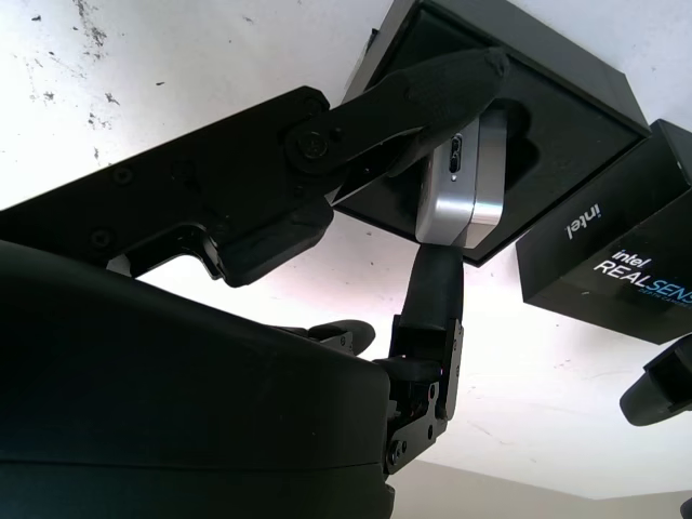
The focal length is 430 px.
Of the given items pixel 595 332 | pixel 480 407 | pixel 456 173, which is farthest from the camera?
pixel 480 407

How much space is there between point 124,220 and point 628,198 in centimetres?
18.8

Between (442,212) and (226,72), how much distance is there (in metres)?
0.113

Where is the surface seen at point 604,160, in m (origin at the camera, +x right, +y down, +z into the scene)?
(0.088, -0.035, 0.149)

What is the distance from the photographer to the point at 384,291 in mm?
306

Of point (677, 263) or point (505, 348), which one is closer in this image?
point (677, 263)

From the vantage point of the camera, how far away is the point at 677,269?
19.1 centimetres

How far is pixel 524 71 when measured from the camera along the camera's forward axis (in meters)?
0.125

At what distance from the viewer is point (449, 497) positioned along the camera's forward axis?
0.655 meters

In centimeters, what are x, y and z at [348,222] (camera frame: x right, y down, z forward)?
(-0.4, -2.2, 25.0)

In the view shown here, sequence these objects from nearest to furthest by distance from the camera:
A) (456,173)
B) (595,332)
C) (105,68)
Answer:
(456,173) < (105,68) < (595,332)

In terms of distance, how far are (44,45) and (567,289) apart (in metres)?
0.264

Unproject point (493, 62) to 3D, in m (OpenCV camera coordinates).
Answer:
(0.033, -0.047, 0.100)

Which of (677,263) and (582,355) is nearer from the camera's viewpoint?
(677,263)

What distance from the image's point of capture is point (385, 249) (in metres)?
0.266

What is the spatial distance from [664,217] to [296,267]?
208mm

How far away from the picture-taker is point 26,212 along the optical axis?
0.215 ft

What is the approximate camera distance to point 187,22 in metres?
0.164

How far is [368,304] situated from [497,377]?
16.0 cm

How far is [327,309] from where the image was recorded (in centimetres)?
33.6

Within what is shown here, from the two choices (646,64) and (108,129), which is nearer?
(646,64)

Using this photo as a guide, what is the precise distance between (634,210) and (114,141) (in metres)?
0.248

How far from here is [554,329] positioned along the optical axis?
31.4 centimetres
